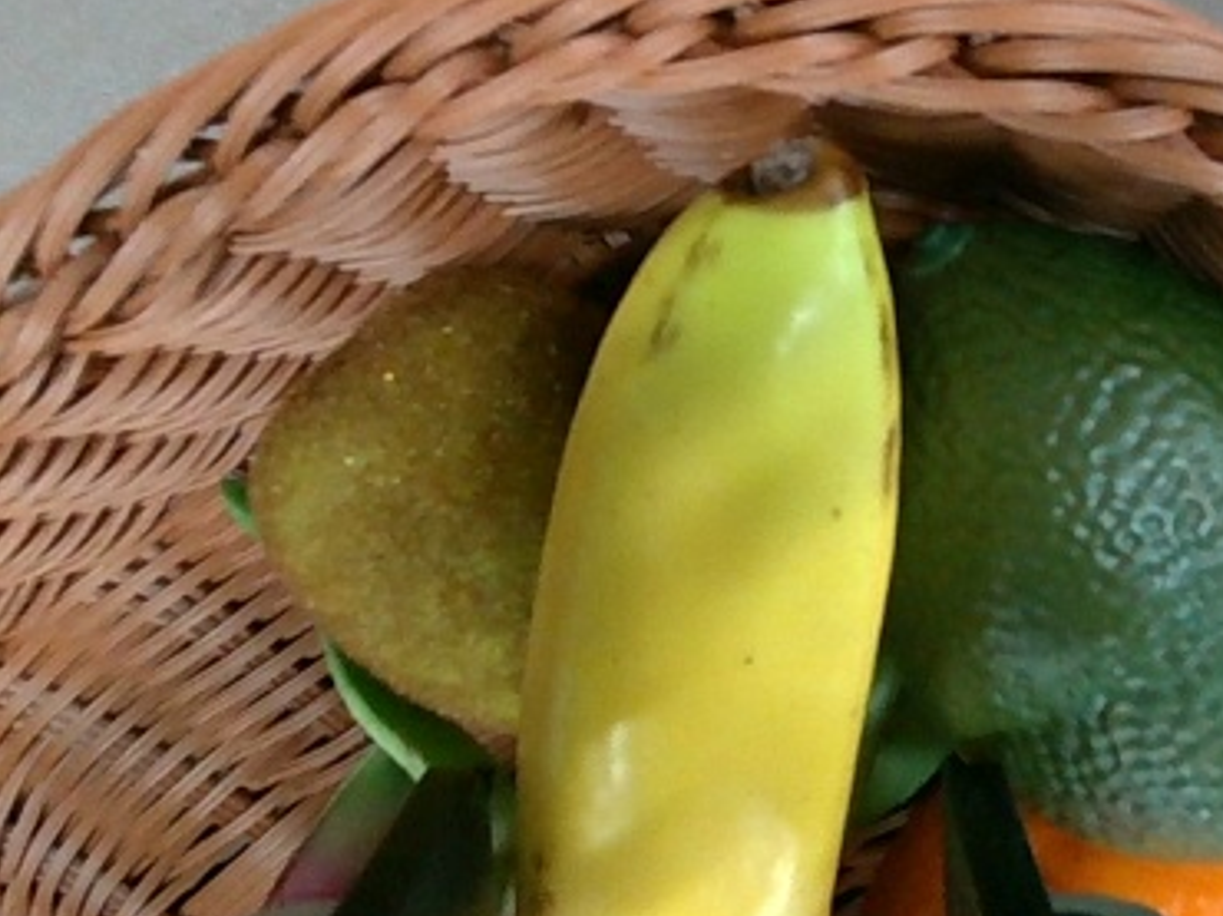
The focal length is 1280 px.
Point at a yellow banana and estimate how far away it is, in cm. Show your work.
Location: (718, 530)
Endpoints: (530, 637), (874, 650)
Size in pixels = sqrt((874 - 530)^2 + (650 - 637)^2) = 344 px
True size ≈ 3.6 cm
Depth = focal length * true size / size in pixels = 1280 * 3.6 / 344 = 13.4 cm
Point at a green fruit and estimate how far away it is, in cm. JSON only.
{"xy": [1155, 606], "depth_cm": 13.5}
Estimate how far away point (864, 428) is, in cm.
12.5
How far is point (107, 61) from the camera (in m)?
0.19
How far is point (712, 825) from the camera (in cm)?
13.0
